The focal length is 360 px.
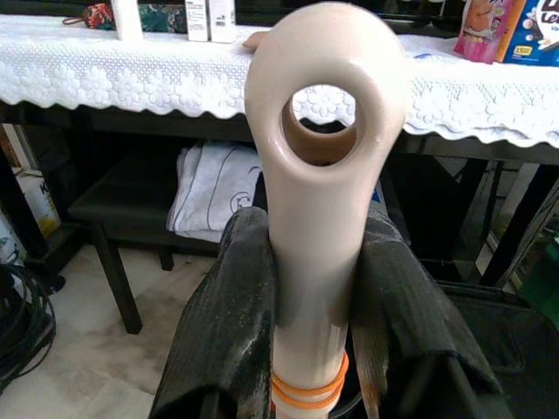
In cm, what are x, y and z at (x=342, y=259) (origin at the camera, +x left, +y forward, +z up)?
(-1.2, 7.3, -1.1)

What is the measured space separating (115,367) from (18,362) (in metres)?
0.227

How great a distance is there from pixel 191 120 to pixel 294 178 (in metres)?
0.662

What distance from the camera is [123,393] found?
0.902 m

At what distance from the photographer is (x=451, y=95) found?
0.607 meters

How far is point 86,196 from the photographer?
0.804m

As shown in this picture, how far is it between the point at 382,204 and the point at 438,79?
10.46 inches

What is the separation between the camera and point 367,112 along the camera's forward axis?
6.0cm

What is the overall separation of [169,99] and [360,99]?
0.662 m

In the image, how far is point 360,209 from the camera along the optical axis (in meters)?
0.068

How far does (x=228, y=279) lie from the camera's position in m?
0.065

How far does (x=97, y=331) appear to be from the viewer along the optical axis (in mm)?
1046

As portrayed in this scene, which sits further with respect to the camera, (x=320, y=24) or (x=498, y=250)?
(x=498, y=250)

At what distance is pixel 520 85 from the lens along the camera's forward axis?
59.2cm

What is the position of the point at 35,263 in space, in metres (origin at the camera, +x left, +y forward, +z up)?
(0.787, 1.110, -0.178)

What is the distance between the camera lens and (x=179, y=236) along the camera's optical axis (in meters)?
0.777

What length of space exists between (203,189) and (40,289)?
1.984 feet

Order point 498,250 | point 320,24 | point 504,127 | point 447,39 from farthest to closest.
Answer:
point 498,250 > point 447,39 > point 504,127 > point 320,24

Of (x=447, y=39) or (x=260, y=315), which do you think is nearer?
(x=260, y=315)

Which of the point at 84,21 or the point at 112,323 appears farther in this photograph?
the point at 112,323

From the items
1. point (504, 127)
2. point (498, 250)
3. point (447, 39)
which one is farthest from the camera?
point (498, 250)

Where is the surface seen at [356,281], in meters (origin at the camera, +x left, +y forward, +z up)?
(-0.016, 0.079, -0.017)
